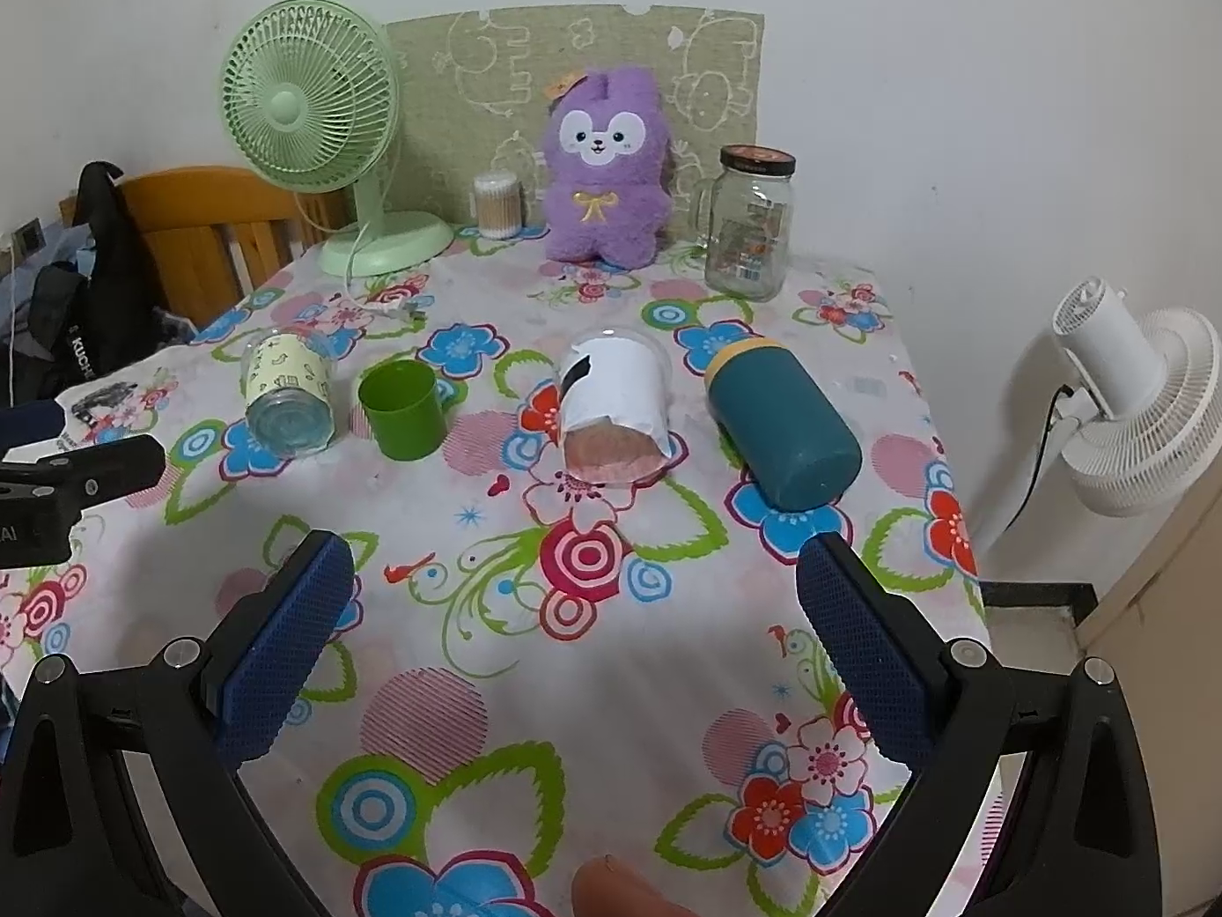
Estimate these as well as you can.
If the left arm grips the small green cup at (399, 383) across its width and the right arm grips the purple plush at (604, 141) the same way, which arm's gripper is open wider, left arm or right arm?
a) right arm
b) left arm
a
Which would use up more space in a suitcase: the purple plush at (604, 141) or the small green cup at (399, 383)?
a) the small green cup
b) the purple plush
b
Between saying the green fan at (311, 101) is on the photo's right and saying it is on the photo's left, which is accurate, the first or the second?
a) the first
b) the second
b
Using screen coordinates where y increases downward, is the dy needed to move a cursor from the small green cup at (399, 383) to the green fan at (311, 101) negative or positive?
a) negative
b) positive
a
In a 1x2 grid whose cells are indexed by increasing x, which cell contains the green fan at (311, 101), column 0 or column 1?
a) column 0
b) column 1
a
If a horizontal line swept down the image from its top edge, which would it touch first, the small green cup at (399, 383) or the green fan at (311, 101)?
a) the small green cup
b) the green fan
b
